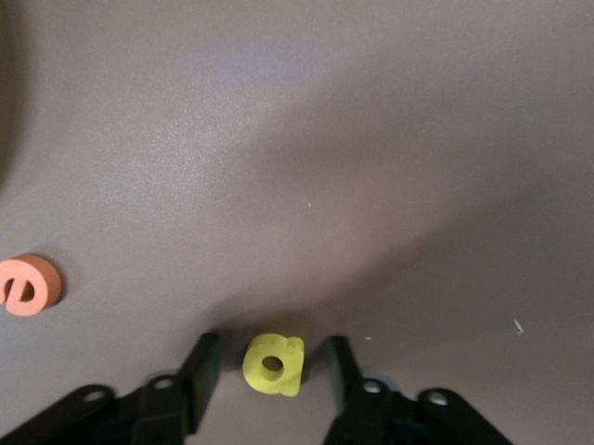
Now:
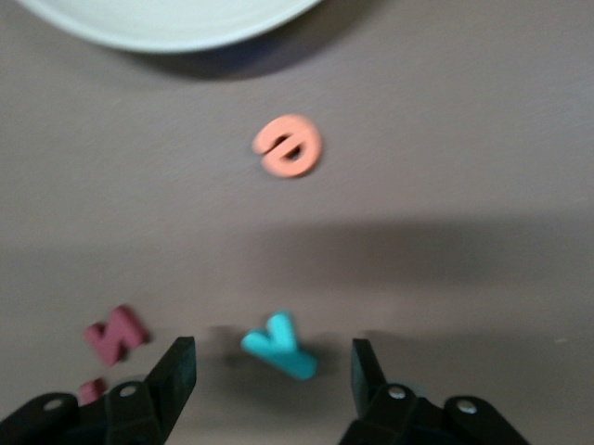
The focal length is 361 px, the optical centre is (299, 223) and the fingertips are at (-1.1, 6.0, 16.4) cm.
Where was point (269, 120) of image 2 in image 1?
out of view
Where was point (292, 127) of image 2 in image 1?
[10, 271]
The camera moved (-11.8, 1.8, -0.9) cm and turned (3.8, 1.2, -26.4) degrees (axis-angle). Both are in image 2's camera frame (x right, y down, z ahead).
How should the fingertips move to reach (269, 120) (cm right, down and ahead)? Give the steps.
In image 1: out of view, so can't triangulate
Depth ~ 16.1 cm
Right of the camera = (x - centre x) * depth / focal length = (269 - 299) * 16.1 / 361 = -1.3 cm
Down from the camera = (y - centre y) * depth / focal length = (120 - 223) * 16.1 / 361 = -4.6 cm
Offset = (right, down, depth) - fingertips = (-1.3, -4.6, 16.1) - (-1.1, 6.0, 16.4) = (-0.2, -10.6, -0.3) cm
Between the fingers? no
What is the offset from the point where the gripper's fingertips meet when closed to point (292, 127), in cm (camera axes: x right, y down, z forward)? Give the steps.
In image 1: (10, 271)
Lens distortion: small
Without the rotation = (10, 271) rotated by (-3.8, -1.2, 26.4) degrees = (2, 158)
Parallax in x = 2 - 292 = -290 px
Pixels from centre = 2 - 299 = -297 px
Depth = (focal length * move right - pixels from centre * move ahead) / parallax = (361 * (-11.8) - (-297) * (-0.9)) / (-290) = (-4259.8 - 267.3) / (-290) = -4527.1 / (-290) = 15.6 cm
Right of the camera = (x - centre x) * depth / focal length = (292 - 299) * 15.6 / 361 = -0.3 cm
Down from the camera = (y - centre y) * depth / focal length = (127 - 223) * 15.6 / 361 = -4.1 cm
Offset = (right, down, depth) - fingertips = (-0.3, -4.1, 15.6) - (-1.1, 6.0, 16.4) = (0.8, -10.1, -0.8) cm
Between the fingers? no
